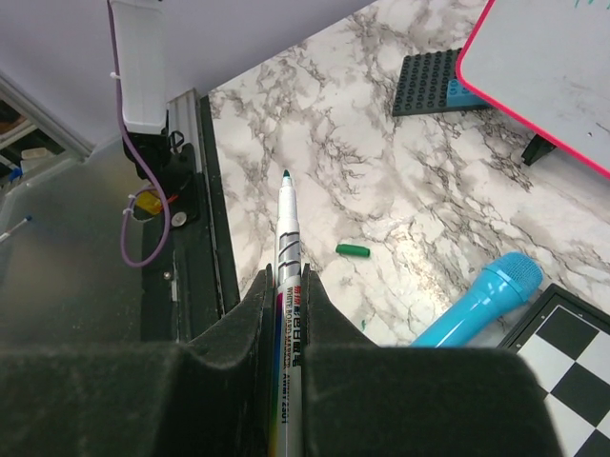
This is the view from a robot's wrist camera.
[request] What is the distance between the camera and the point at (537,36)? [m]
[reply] 0.366 m.
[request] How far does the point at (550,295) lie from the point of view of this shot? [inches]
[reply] 13.6 in.
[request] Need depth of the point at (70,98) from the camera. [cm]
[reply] 79.3 cm.
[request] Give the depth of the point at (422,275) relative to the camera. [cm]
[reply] 42.4 cm.
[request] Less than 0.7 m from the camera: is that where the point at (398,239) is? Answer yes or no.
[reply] Yes.
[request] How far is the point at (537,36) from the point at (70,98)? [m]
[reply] 0.856 m.
